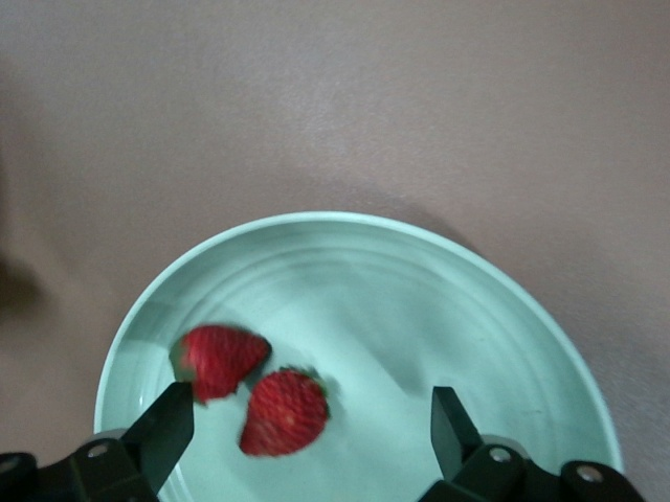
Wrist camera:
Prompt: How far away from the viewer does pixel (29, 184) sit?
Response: 197 millimeters or so.

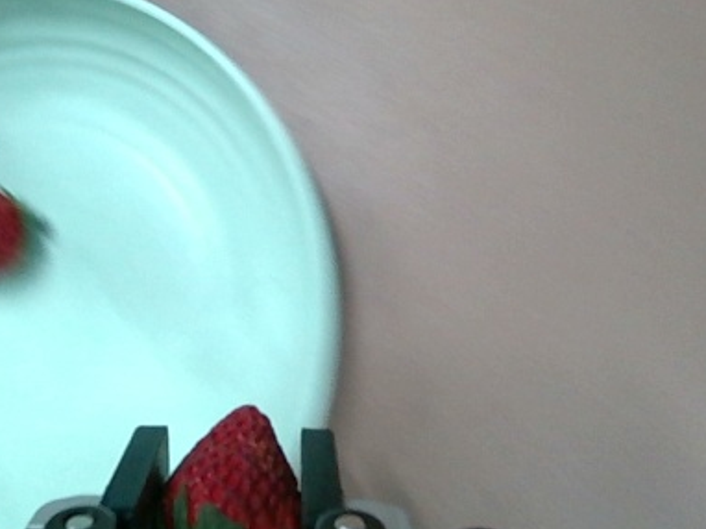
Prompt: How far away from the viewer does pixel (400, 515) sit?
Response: 169 millimeters or so.

